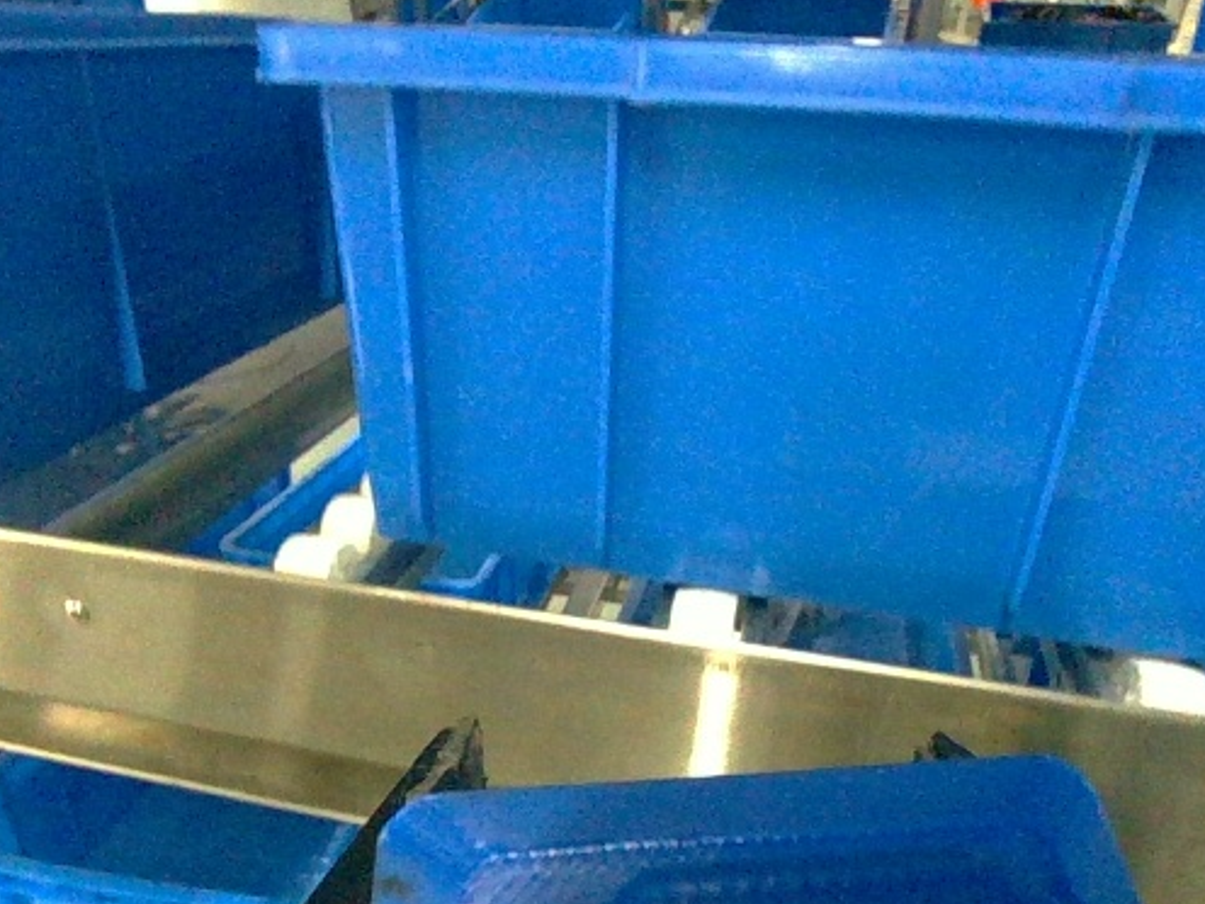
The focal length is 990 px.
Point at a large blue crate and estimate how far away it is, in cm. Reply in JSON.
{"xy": [934, 336], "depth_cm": 27.8}
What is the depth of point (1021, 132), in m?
0.25
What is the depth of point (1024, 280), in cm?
26.7
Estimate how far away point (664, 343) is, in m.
0.30
